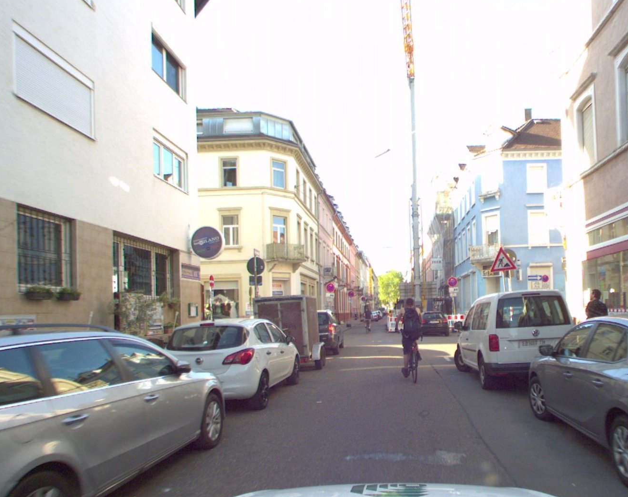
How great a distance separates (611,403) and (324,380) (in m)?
7.00

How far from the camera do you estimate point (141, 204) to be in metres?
12.6

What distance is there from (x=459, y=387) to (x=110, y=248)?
8053 mm

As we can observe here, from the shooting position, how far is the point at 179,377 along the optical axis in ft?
16.0

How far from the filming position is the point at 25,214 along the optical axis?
29.9 ft

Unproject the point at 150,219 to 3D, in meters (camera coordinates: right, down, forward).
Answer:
(-4.06, -0.66, 12.91)

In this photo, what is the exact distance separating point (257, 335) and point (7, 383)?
4.92m

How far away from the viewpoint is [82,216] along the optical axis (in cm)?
1027

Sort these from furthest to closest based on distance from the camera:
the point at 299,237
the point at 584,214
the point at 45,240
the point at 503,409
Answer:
the point at 299,237 → the point at 584,214 → the point at 45,240 → the point at 503,409

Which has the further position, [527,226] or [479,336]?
[527,226]

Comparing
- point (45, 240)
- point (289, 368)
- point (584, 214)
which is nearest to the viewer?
point (289, 368)

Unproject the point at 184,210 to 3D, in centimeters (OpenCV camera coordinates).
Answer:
(-377, -106, 1509)

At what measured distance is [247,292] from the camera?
1167 inches

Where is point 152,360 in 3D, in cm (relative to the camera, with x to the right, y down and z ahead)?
(-156, 111, 480)

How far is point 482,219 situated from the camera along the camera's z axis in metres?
28.8

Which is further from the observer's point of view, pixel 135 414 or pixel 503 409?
pixel 503 409

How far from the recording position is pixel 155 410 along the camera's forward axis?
4.26 metres

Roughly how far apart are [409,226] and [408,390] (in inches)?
1199

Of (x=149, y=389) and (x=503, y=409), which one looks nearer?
(x=149, y=389)

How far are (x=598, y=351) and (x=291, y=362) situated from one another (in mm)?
6326

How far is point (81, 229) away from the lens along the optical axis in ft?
33.4

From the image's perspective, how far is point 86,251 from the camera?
1025 cm

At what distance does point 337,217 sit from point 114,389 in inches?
1919
